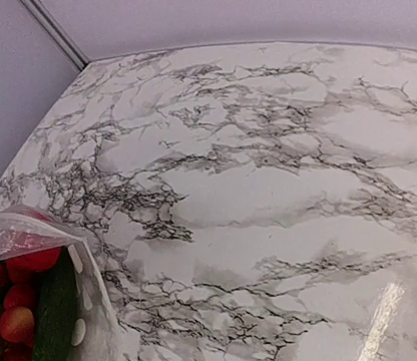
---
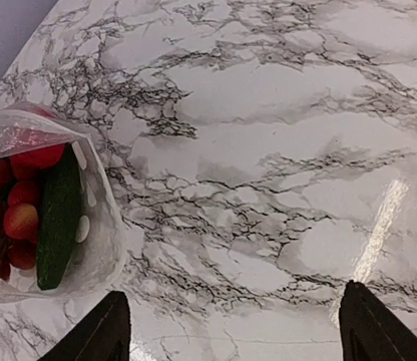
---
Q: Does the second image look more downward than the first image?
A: yes
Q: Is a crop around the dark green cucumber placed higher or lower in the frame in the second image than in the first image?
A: higher
